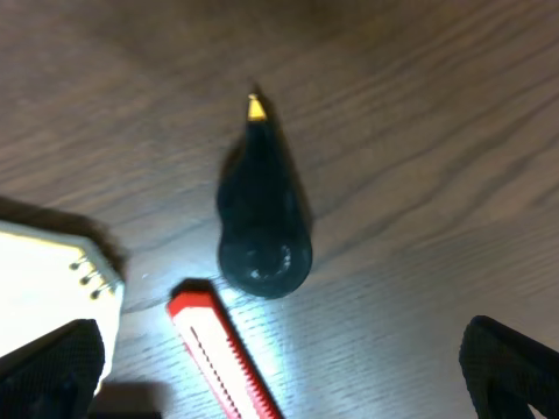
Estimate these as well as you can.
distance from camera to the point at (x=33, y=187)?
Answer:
18.3 cm.
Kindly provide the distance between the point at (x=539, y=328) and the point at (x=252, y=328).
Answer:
17.3 cm.
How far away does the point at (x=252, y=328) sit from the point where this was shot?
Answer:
21.2 cm.
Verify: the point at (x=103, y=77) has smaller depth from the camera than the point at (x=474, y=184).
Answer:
Yes.
